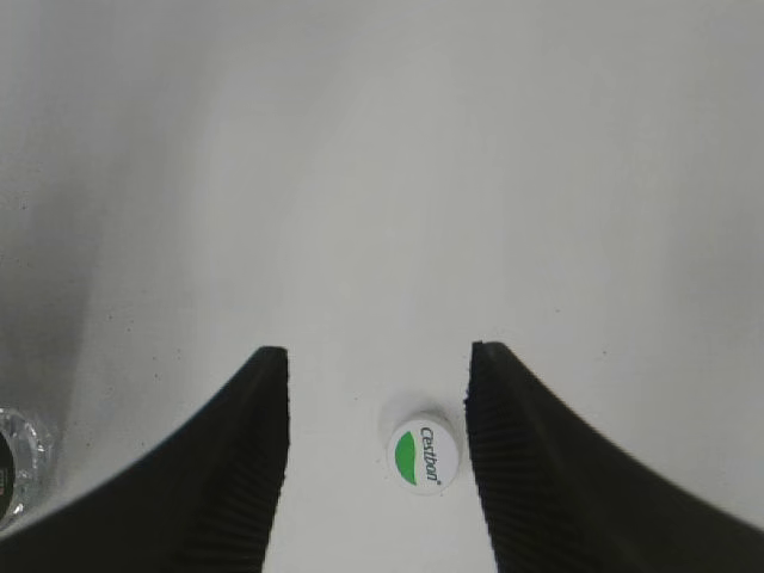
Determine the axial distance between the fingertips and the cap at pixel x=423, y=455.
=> approx. 3.5 inches
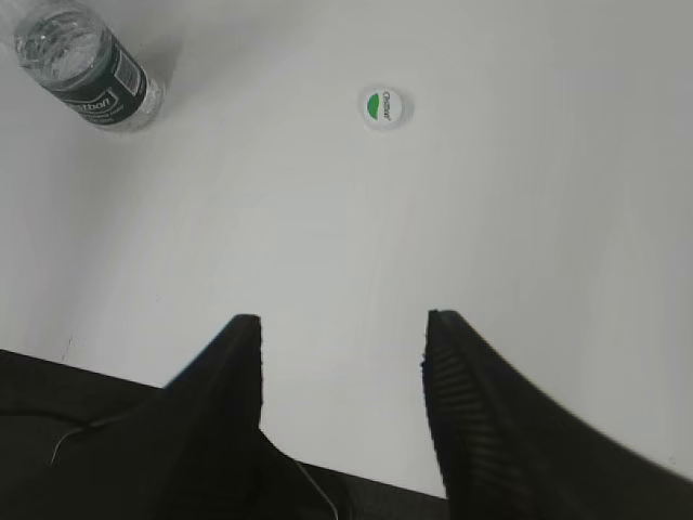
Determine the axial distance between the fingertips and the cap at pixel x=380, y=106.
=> approx. 12.4 inches
